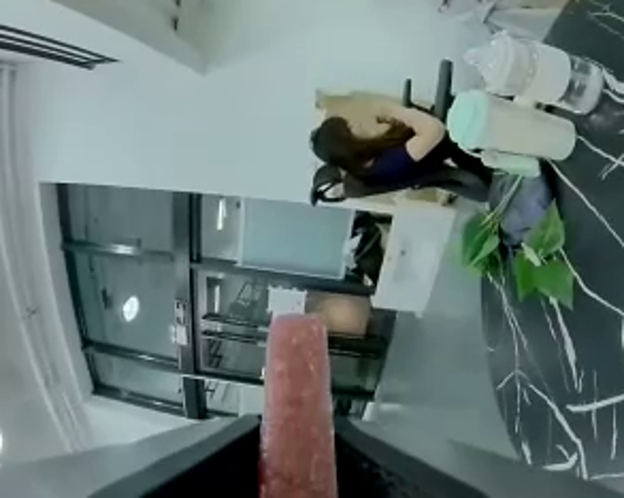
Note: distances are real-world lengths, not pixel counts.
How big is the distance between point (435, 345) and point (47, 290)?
15.637 ft

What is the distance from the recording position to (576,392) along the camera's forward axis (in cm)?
36.3

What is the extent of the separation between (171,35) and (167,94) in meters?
0.837

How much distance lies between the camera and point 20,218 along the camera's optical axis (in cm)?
319.8

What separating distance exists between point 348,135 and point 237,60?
213.1 centimetres

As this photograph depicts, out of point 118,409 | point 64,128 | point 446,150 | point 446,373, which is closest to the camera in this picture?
point 446,150

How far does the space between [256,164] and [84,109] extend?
6.780 feet

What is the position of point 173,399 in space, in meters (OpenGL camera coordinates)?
(-2.236, -2.424, -4.656)

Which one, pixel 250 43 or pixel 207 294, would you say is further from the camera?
pixel 207 294

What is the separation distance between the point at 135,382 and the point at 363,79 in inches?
210.52

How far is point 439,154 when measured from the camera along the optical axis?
1.211 m

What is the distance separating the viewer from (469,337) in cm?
198.0

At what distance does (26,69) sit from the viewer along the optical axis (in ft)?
9.039

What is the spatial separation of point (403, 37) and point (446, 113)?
7.147 feet

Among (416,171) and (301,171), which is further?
(301,171)

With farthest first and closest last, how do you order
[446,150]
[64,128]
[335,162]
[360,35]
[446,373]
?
[64,128] > [360,35] > [446,373] > [335,162] > [446,150]

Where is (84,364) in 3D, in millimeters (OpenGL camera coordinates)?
(-3697, -1866, -4379)

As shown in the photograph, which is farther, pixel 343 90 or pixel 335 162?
pixel 343 90

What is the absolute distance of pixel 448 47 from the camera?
262.6 cm

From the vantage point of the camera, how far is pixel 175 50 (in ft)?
7.356

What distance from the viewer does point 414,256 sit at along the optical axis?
9.228 ft

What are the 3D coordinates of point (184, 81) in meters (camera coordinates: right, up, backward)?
(-1.232, 1.639, -2.831)

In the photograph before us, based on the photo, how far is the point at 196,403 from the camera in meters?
4.488
